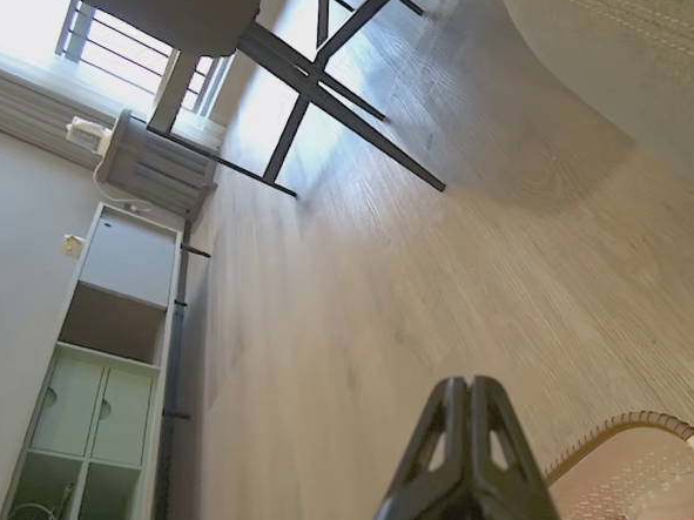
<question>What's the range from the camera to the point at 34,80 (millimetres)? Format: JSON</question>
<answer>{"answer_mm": 3698}</answer>
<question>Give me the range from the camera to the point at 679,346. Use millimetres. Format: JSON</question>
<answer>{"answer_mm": 523}</answer>
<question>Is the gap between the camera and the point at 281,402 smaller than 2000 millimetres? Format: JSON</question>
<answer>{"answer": true}</answer>
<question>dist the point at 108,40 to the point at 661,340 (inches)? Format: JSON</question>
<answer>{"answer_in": 154.8}</answer>
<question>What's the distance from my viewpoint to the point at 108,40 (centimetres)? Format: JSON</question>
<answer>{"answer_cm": 382.3}</answer>
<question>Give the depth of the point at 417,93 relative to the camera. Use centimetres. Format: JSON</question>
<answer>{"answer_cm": 138.9}</answer>
